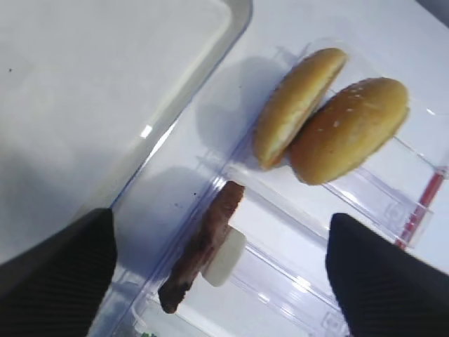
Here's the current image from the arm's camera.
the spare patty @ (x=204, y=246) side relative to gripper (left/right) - left
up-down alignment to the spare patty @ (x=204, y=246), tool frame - down: 0.05 metres
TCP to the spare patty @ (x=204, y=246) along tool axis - 0.05 metres
